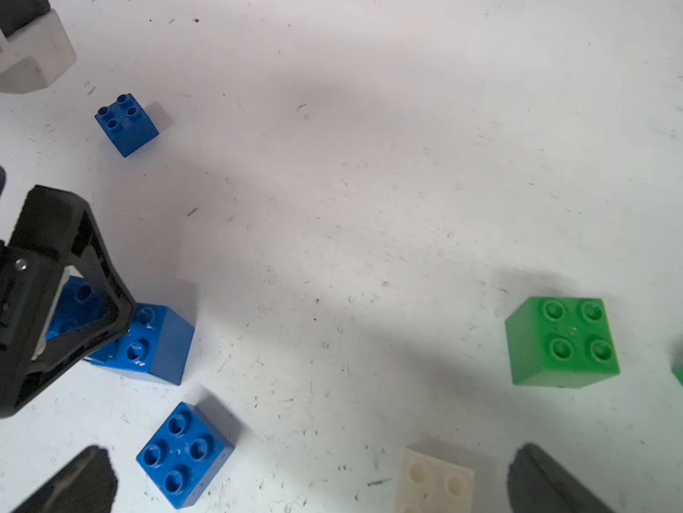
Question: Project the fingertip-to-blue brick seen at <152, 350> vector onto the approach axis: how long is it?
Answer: Approximately 9.2 cm.

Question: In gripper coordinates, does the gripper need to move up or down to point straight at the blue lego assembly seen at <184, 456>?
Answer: Move the gripper down.

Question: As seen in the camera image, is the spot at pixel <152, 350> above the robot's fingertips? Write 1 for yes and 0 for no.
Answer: 1.

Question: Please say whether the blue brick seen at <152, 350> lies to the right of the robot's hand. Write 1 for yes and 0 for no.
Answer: 0

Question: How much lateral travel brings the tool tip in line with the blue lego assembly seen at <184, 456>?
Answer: About 6.2 cm left.

